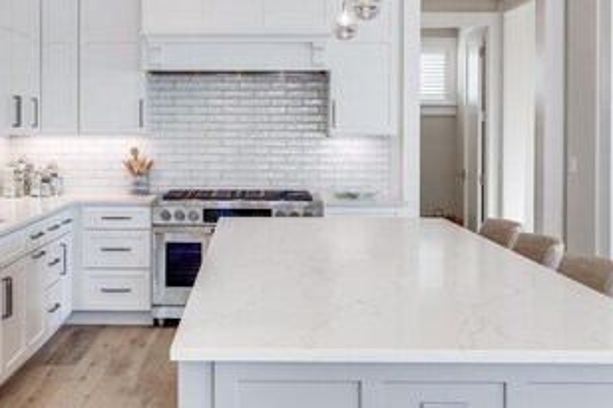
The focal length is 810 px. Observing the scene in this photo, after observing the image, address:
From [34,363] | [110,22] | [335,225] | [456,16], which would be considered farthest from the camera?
[456,16]

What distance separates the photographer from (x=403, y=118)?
5738mm

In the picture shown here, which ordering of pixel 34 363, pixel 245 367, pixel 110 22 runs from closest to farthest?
pixel 245 367 < pixel 34 363 < pixel 110 22

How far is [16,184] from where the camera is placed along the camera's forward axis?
5.34 m

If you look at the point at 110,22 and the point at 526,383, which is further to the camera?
the point at 110,22

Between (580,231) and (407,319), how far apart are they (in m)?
3.96

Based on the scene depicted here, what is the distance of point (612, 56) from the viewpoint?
5109mm

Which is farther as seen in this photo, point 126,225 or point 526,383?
point 126,225

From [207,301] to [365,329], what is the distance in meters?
0.47

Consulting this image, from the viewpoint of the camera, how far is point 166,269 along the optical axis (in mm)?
5301

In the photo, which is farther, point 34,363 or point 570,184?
point 570,184

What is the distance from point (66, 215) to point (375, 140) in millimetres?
2269

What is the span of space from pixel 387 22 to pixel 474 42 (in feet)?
10.5

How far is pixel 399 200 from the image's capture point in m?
5.61

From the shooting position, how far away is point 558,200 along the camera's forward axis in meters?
5.89

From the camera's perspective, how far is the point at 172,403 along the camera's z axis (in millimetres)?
3942

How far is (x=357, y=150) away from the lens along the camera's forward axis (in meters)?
5.91

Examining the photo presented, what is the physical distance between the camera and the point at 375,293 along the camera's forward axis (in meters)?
2.29

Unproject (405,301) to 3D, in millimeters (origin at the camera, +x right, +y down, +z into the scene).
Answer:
(256, 254, 2193)

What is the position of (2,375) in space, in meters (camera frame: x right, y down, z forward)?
(-1.47, 0.82, 3.86)

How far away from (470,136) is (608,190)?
3.50m

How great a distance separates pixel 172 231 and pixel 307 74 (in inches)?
61.0

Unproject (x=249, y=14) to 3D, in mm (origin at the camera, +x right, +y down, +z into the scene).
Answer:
(-380, -1266, 5294)
